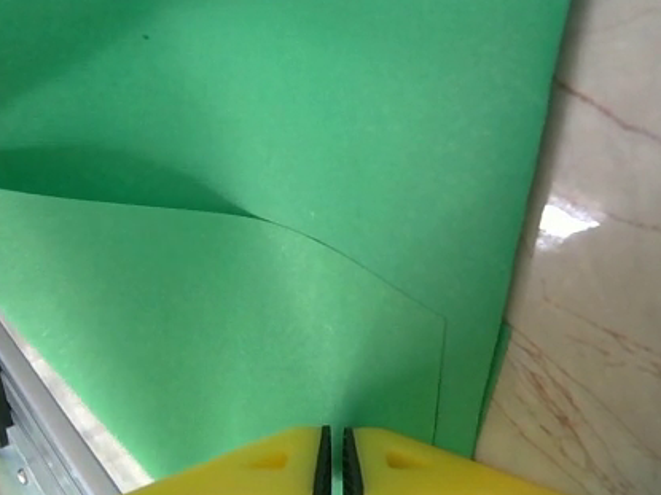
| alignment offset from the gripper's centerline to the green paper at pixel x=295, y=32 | left 5 mm; up 60 mm |
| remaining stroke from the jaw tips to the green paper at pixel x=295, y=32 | 9 mm |
